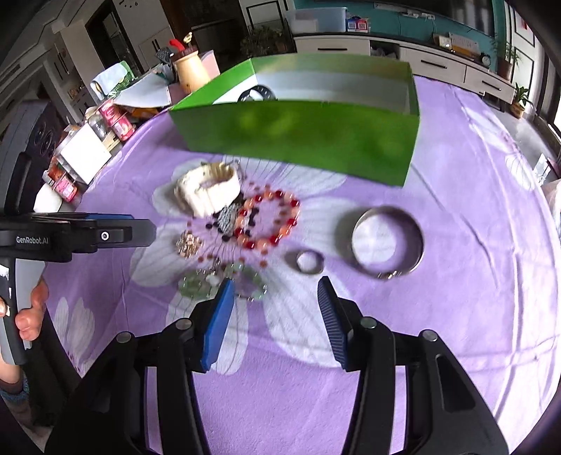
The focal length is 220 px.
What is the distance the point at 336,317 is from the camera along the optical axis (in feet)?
0.27

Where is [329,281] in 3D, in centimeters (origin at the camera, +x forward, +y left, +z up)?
(10.8, -2.7, -2.8)

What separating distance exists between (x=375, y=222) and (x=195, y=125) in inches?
8.78

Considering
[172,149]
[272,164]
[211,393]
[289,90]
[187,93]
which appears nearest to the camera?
[211,393]

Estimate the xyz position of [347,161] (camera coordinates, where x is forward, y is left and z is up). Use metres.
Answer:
(0.180, -0.063, 0.059)

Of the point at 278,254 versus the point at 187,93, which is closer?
the point at 278,254

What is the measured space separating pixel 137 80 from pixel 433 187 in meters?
0.73

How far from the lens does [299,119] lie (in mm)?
164

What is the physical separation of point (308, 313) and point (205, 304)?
0.07 m

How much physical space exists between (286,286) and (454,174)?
0.21m

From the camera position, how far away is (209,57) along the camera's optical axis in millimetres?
434

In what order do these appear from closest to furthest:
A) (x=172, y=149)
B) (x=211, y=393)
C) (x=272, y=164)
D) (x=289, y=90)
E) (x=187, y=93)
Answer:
(x=211, y=393), (x=272, y=164), (x=172, y=149), (x=289, y=90), (x=187, y=93)

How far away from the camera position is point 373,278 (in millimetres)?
137

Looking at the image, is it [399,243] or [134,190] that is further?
[134,190]

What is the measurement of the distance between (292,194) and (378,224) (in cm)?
7.9

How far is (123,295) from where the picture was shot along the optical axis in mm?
171

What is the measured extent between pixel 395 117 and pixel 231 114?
5.87 inches

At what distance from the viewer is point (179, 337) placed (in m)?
0.07

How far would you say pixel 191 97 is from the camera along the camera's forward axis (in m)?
0.24

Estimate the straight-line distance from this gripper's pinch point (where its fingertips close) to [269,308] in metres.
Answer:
0.03

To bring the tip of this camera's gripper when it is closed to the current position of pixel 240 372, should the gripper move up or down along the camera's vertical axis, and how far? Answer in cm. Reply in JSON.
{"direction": "down", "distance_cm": 6.1}

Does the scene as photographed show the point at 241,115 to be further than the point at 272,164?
No

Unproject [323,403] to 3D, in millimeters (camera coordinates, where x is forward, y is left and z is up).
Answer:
(98, -29, -109)

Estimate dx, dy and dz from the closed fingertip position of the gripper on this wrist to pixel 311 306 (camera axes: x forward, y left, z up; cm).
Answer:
(0.8, -2.2, -1.6)

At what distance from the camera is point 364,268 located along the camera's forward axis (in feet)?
0.46

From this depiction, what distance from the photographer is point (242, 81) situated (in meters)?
0.31

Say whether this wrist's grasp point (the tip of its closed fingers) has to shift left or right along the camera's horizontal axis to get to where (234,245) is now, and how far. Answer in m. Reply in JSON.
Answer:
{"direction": "left", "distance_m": 0.036}
